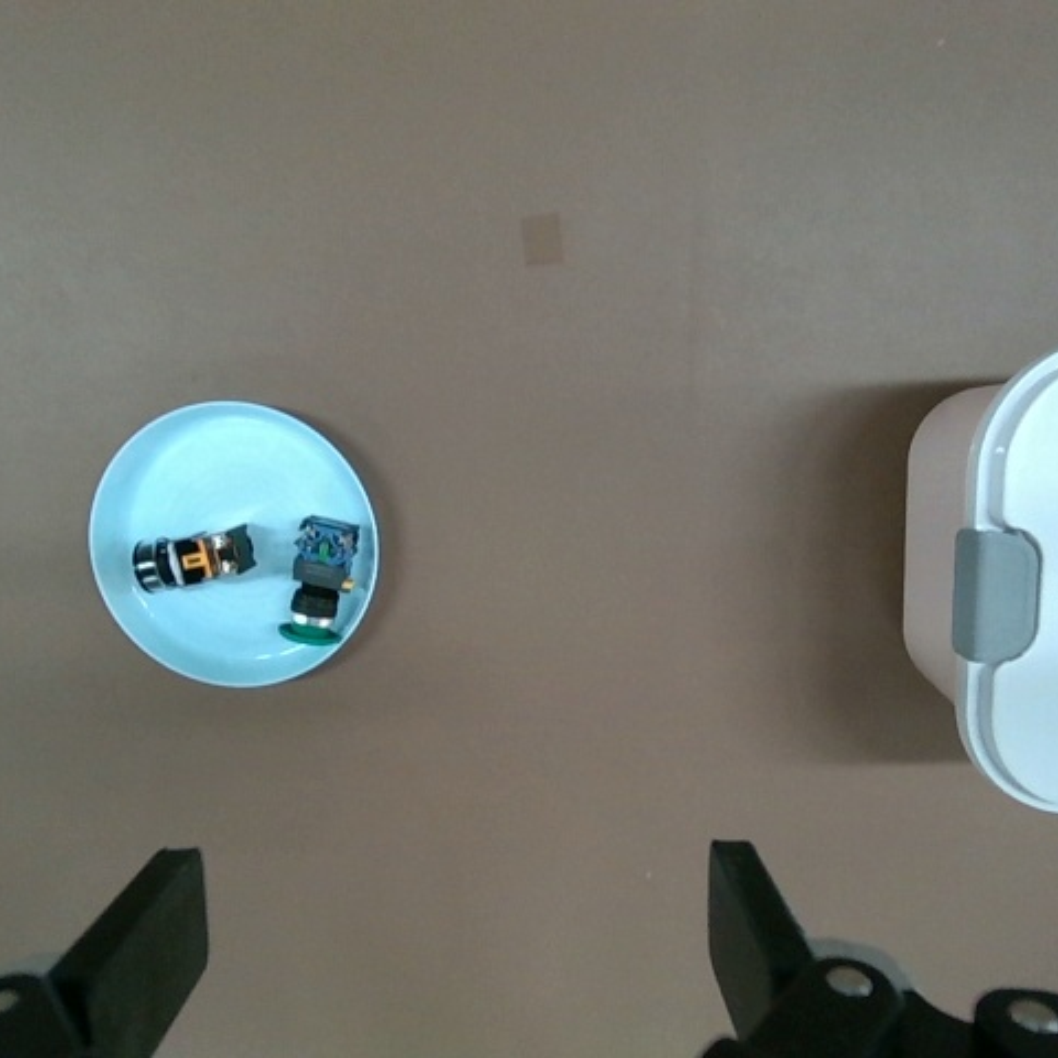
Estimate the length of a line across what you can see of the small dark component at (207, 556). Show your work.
Actual size: about 7.1 cm
Edge pixels: (136, 568), (251, 549)
Apparent size = sqrt((251 - 136)^2 + (568 - 549)^2) = 117 px
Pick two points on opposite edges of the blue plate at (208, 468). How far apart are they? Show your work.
Actual size: about 18.4 cm
Edge pixels: (135, 642), (331, 446)
Apparent size = sqrt((331 - 135)^2 + (642 - 446)^2) = 277 px
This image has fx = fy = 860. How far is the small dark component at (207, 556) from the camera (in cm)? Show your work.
Depth = focal length * actual size / apparent size = 860 * 7.1 / 117 = 52.2 cm
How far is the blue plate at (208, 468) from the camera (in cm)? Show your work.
Depth = focal length * actual size / apparent size = 860 * 18.4 / 277 = 57.1 cm
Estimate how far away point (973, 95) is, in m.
0.512
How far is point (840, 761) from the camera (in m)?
0.584
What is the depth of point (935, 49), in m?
0.508
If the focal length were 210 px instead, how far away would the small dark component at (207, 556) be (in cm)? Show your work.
Depth = focal length * actual size / apparent size = 210 * 7.1 / 117 = 12.7 cm
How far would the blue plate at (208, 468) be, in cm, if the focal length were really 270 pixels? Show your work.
Depth = focal length * actual size / apparent size = 270 * 18.4 / 277 = 17.9 cm
